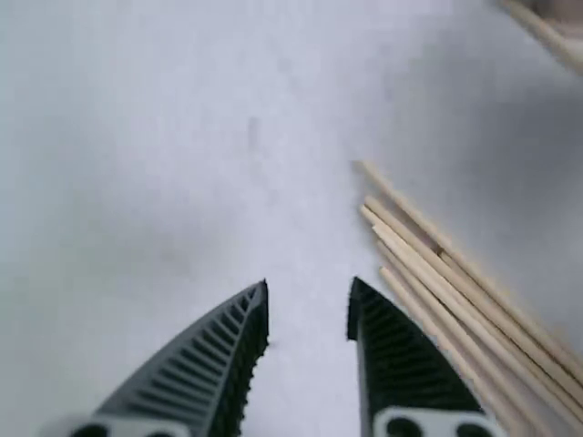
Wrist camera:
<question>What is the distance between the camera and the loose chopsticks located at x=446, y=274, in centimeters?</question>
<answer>Approximately 20.1 cm.</answer>
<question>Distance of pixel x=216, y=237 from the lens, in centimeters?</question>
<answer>Approximately 21.7 cm.</answer>
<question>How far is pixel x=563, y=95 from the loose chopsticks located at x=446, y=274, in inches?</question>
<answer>Approximately 4.1 in.</answer>
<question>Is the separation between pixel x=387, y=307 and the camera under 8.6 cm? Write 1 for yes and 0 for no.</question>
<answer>0</answer>
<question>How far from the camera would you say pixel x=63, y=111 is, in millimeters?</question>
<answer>Approximately 230 mm.</answer>
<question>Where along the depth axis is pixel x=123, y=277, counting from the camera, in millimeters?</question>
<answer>Approximately 223 mm.</answer>
